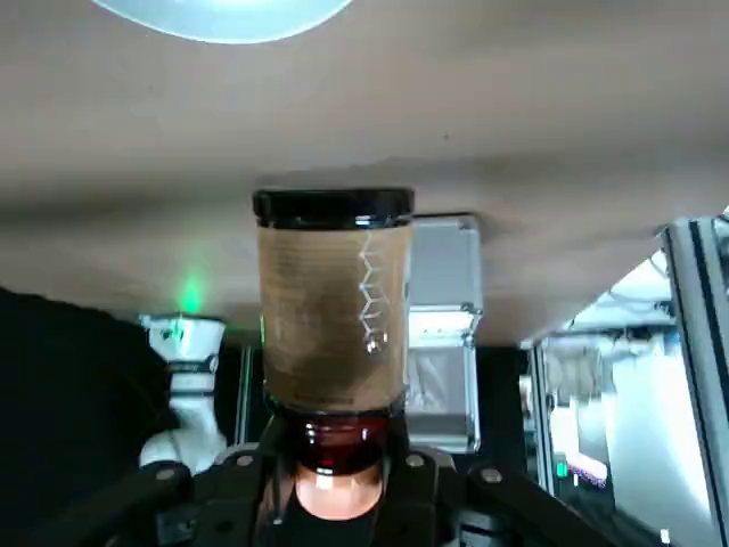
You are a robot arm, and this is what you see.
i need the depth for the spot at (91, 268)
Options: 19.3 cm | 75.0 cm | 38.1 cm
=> 75.0 cm
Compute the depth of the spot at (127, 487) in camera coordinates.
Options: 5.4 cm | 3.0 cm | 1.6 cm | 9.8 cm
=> 9.8 cm
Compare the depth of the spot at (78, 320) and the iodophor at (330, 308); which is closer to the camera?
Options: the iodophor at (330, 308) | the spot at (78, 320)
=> the iodophor at (330, 308)
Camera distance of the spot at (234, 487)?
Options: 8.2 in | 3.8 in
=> 3.8 in
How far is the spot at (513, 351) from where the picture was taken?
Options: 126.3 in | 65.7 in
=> 65.7 in
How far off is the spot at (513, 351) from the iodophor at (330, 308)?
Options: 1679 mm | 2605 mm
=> 1679 mm
